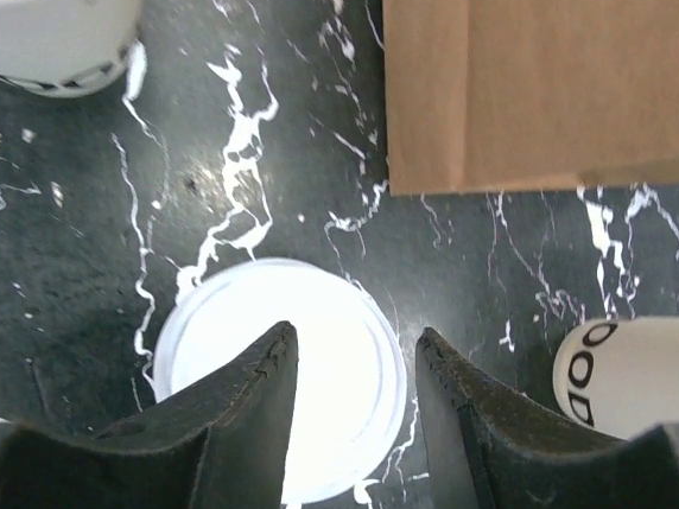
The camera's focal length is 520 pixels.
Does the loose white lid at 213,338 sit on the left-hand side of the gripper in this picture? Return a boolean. true
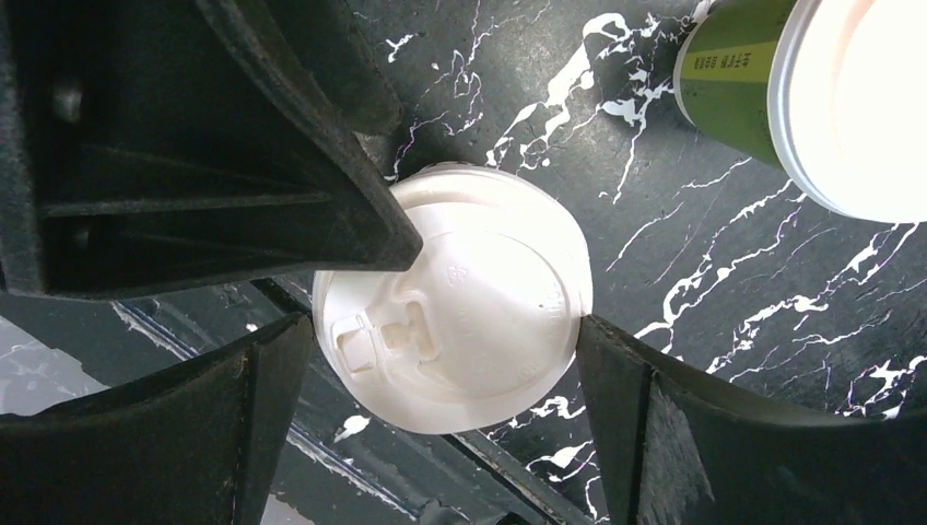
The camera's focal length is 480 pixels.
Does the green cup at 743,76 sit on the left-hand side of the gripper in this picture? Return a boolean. false
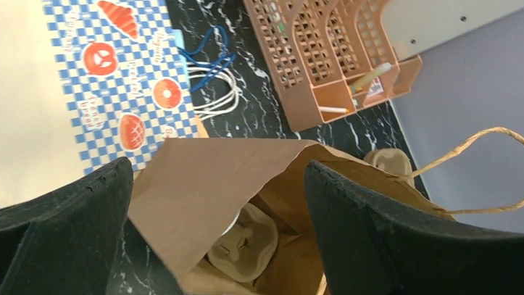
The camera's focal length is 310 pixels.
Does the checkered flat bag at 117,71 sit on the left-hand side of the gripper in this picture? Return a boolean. true
